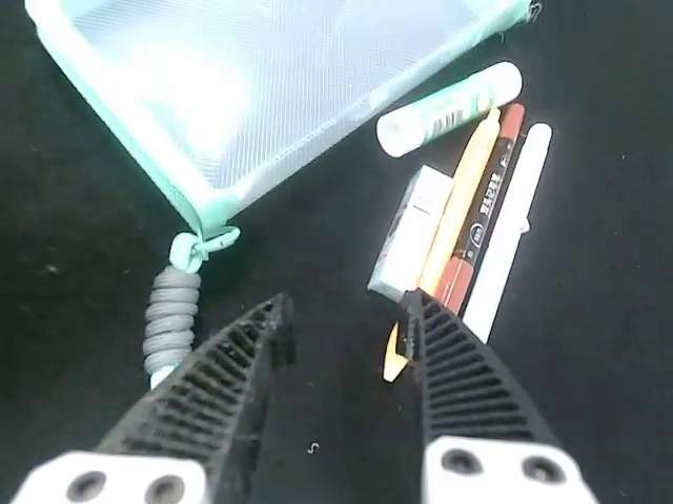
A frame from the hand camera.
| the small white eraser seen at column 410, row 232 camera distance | 0.19 meters |
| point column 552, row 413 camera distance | 0.20 meters |
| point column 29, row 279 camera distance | 0.17 meters |
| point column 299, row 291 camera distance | 0.19 meters |
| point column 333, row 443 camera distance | 0.17 meters |
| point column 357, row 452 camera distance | 0.17 meters |
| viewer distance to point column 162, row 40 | 0.20 meters |
